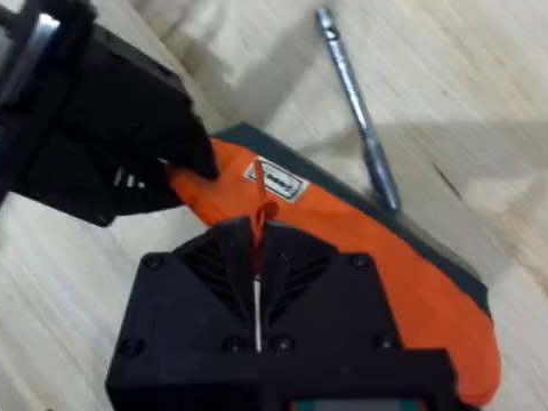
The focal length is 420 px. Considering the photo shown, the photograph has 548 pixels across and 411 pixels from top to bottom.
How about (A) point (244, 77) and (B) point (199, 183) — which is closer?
(B) point (199, 183)

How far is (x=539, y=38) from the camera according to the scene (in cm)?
26.2

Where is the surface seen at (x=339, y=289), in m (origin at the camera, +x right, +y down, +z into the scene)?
(0.022, 0.028, 0.143)

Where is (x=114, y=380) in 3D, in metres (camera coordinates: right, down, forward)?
(-0.042, 0.046, 0.108)

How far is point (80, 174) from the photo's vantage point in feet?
0.650

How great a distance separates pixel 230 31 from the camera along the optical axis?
0.982 feet

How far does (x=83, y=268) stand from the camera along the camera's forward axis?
0.354 meters

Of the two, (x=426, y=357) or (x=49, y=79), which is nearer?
(x=426, y=357)

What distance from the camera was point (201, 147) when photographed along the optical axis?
0.226m

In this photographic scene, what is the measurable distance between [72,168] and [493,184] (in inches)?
9.99

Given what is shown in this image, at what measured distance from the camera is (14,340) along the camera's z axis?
38.1cm

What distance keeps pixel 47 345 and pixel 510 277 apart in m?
0.383

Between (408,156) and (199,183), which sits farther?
(408,156)

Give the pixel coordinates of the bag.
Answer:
(385, 268)

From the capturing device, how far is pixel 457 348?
23.9 cm

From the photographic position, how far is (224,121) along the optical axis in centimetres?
31.0

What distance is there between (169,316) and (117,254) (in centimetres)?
23.7

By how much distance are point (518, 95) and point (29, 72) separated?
0.273 m
